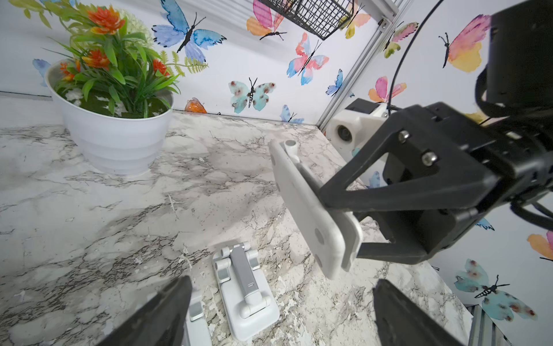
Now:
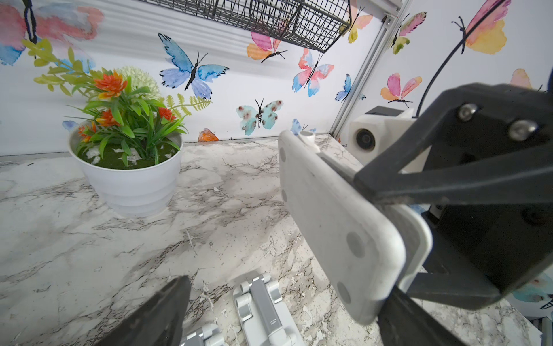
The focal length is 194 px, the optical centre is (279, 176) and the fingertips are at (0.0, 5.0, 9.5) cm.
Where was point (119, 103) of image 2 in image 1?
[112, 43]
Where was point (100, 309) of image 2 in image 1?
[72, 258]
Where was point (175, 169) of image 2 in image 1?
[163, 129]
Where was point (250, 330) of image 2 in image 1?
[227, 291]
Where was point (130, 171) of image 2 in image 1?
[116, 119]
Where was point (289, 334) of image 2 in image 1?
[264, 297]
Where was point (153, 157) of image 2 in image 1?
[141, 111]
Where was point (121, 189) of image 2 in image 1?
[103, 138]
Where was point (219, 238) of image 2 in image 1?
[202, 205]
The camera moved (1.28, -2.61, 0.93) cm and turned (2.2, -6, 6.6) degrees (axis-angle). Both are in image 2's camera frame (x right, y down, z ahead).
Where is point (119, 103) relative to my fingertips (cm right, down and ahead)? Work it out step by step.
In image 1: (112, 43)
Lens distortion: small, but non-square pixels can throw off triangulation
Estimated depth ≈ 20.6 cm
Right of the camera ≈ -17.0 cm
Down from the camera ≈ -7.2 cm
From the fingertips = (right, down, depth) − fingertips = (-17.0, -7.2, 20.6) − (0.0, 5.0, 9.5) = (-17.0, -12.2, 11.1) cm
Between the fingers? no
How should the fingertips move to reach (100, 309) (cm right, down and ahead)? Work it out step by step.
In image 1: (72, 258)
Lens distortion: small, but non-square pixels can throw off triangulation
Estimated depth ≈ 22.9 cm
Right of the camera ≈ -21.1 cm
Down from the camera ≈ 14.7 cm
From the fingertips = (right, down, depth) − fingertips = (-21.1, 14.7, 22.9) − (0.0, 5.0, 9.5) = (-21.1, 9.7, 13.4) cm
Between the fingers? no
